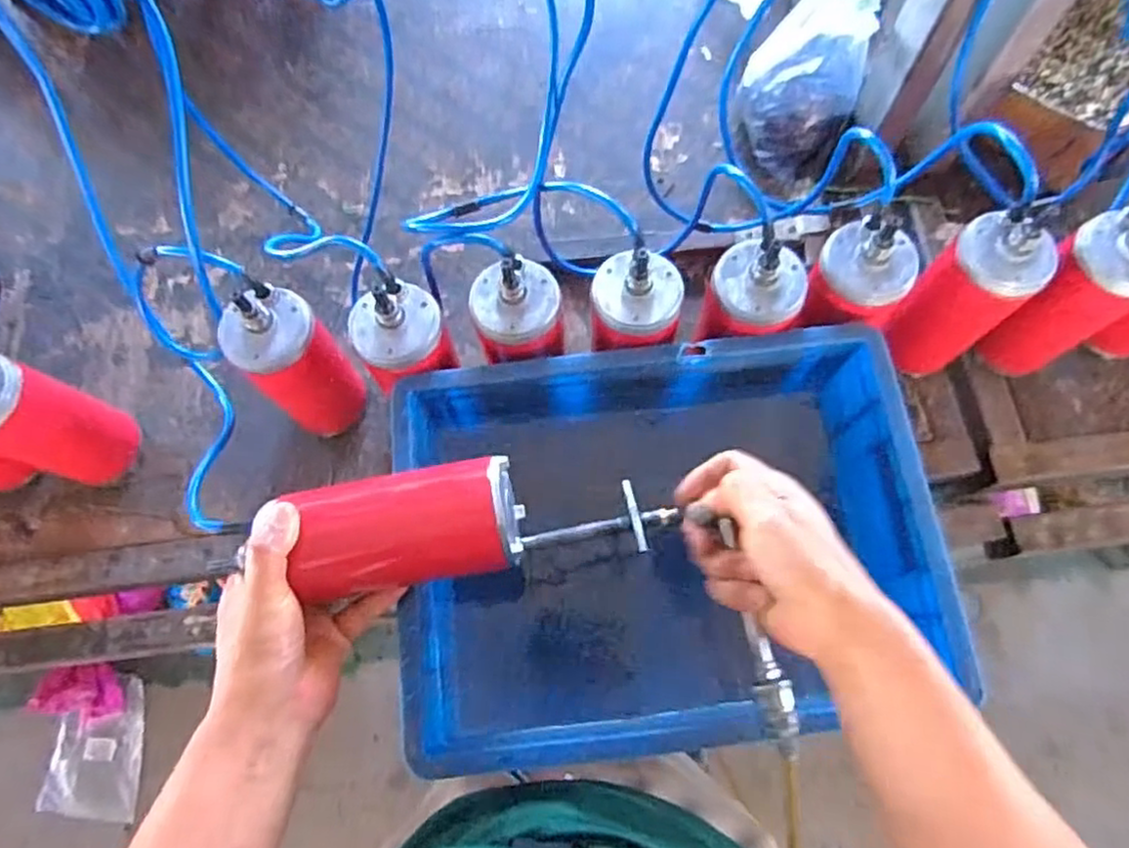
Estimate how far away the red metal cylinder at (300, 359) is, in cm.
60.6
